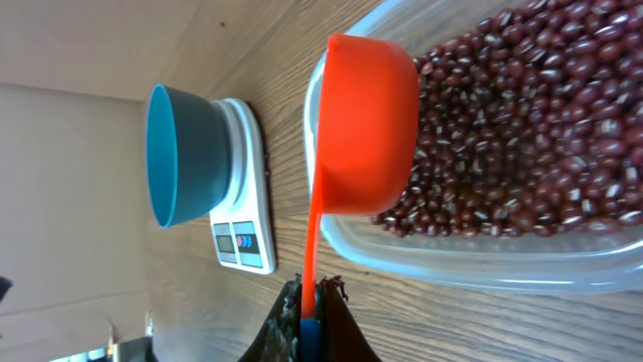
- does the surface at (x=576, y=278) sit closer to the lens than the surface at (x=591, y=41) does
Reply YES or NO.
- YES
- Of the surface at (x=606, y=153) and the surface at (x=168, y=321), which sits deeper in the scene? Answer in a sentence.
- It's the surface at (x=168, y=321).
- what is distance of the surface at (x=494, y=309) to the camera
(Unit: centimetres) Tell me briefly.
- Roughly 17.9 cm from the viewpoint.
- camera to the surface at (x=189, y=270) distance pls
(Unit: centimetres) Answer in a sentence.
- Its depth is about 66.0 cm.
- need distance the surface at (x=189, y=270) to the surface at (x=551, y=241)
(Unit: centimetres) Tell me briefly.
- Approximately 66.2 cm.
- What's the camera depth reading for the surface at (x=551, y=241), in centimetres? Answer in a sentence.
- It's 12.3 cm away.
